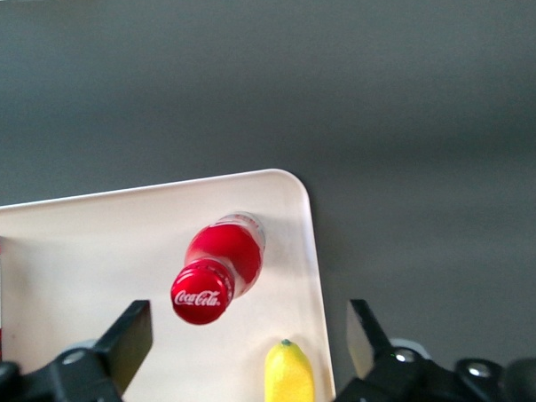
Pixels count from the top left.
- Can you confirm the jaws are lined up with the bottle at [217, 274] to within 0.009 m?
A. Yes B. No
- B.
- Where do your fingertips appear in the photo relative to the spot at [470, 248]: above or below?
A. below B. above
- A.
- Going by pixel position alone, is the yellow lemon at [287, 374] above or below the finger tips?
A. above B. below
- B.
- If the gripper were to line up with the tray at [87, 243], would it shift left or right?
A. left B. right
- A.
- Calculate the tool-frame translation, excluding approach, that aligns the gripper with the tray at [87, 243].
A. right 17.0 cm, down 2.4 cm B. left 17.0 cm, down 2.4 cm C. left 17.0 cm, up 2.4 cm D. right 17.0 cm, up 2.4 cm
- B.
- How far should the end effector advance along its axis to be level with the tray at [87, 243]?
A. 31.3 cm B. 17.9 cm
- B.
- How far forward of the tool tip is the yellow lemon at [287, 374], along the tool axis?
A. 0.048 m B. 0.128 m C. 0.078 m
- B.
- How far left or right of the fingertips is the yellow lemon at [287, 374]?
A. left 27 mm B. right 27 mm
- B.
